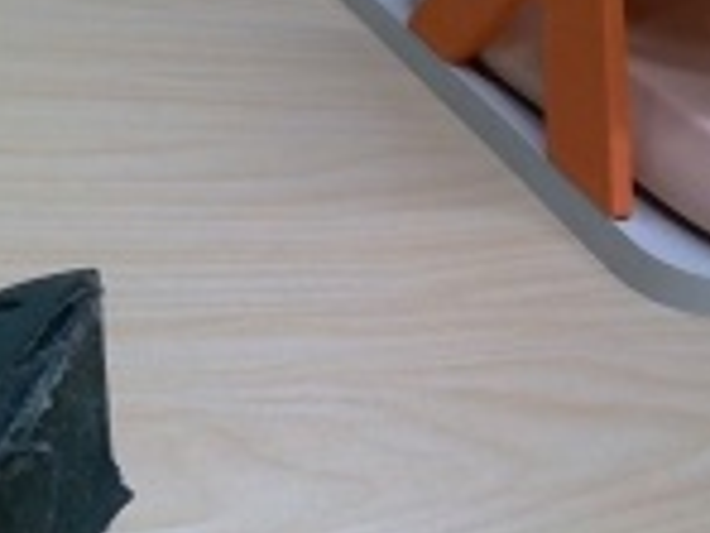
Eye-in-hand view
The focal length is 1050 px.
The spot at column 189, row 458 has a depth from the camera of 199 mm.
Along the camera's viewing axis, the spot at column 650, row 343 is 269 mm out.
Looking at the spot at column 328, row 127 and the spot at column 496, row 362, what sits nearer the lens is the spot at column 496, row 362.
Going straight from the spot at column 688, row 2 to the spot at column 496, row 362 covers 202 mm.
